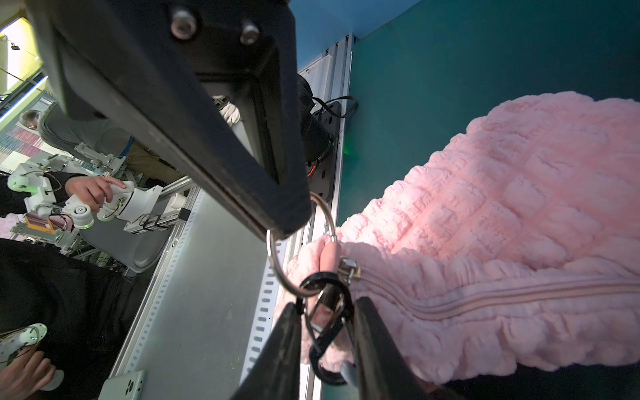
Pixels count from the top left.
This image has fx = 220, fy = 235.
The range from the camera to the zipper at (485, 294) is 12.8 cm.
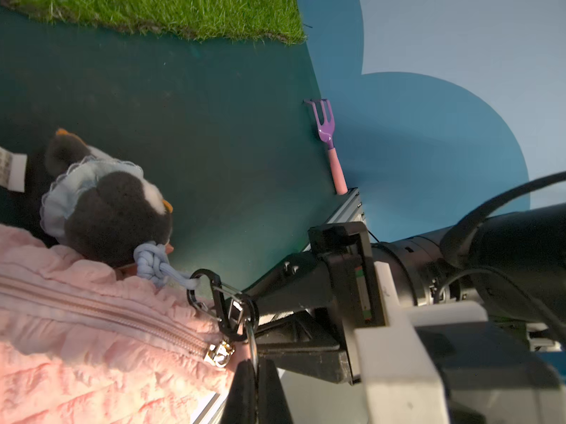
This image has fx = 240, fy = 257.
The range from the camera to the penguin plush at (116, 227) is 15.4 cm.
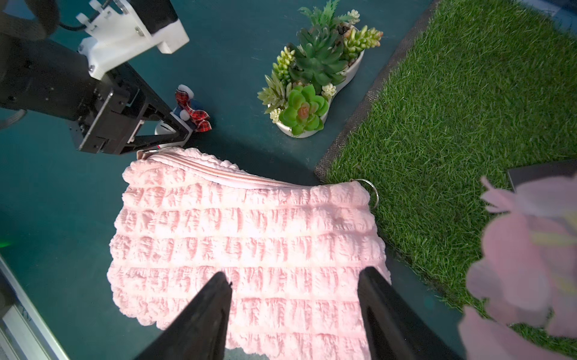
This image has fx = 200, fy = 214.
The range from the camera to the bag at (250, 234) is 20.6 cm.
